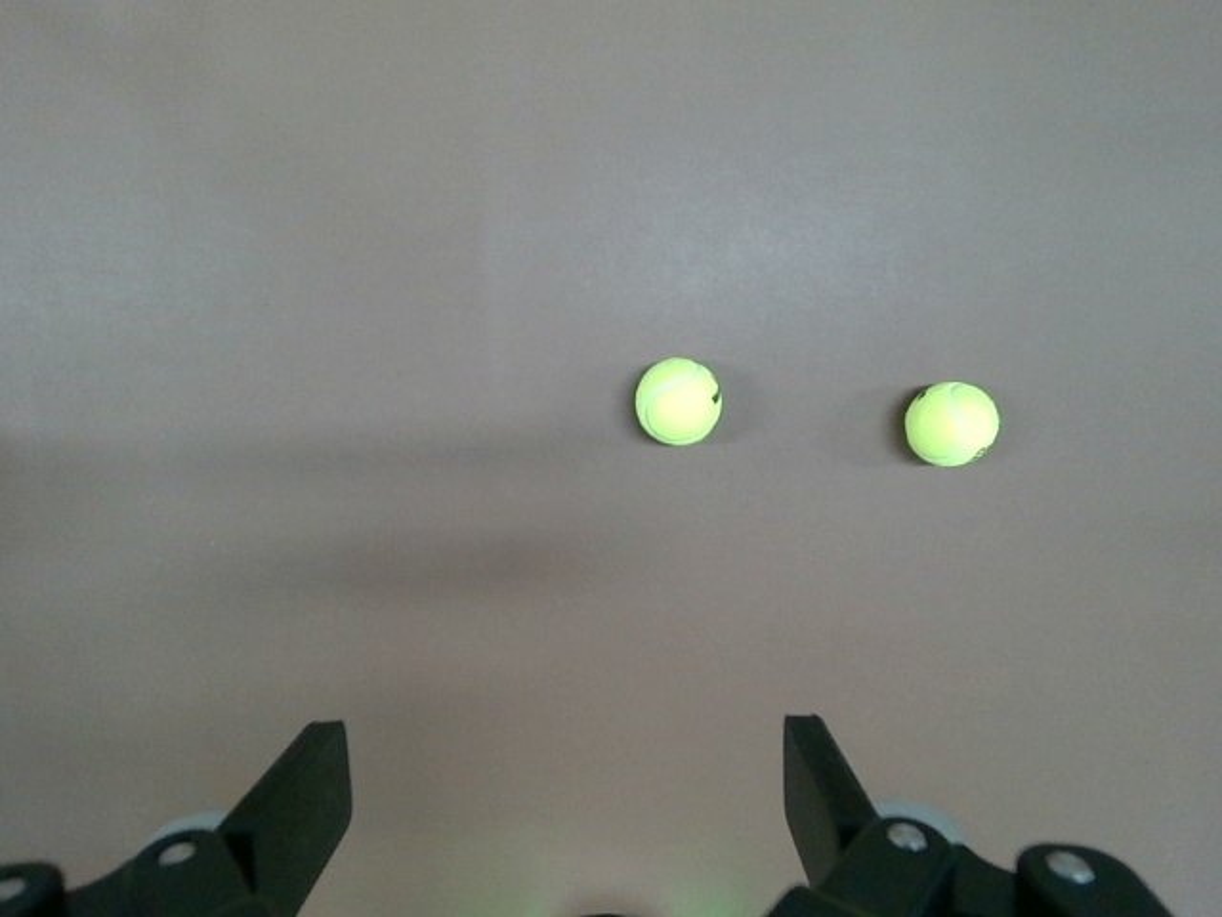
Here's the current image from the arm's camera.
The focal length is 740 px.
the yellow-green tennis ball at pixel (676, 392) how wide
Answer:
2.5 in
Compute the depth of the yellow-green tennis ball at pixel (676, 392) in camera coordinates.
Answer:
21.7 in
